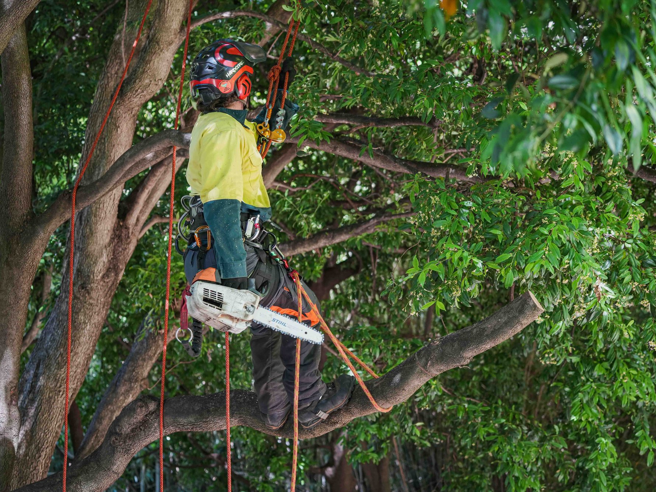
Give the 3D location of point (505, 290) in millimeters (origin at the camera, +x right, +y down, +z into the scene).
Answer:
(1448, 361, 12022)

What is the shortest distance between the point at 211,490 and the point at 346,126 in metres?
6.23

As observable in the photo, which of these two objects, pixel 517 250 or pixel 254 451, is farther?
pixel 254 451

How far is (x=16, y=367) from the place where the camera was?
8.51 metres

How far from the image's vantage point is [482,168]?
6.62m

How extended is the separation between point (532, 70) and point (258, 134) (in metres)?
1.24

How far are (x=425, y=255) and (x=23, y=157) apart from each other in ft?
8.40

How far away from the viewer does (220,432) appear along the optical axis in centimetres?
1571

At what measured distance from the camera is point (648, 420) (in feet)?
40.3

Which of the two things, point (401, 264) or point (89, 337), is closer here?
point (89, 337)

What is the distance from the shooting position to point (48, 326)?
9102 mm

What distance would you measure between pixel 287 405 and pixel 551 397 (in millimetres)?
6481

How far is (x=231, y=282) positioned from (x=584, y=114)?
2.81 meters

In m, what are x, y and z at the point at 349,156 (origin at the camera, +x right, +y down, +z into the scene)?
(0.13, -0.54, 8.85)

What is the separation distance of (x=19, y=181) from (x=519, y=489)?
391 centimetres

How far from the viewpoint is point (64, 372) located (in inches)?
345

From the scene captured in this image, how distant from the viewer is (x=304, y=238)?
10.3 metres

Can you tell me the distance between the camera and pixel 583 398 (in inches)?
376

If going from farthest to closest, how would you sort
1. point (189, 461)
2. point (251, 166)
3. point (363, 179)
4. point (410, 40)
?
point (189, 461), point (363, 179), point (410, 40), point (251, 166)

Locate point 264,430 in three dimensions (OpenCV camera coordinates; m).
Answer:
(-0.29, 0.83, 6.66)

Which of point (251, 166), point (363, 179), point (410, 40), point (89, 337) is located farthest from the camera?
point (363, 179)

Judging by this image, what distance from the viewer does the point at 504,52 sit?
7.88 m

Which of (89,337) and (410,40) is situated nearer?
(410,40)
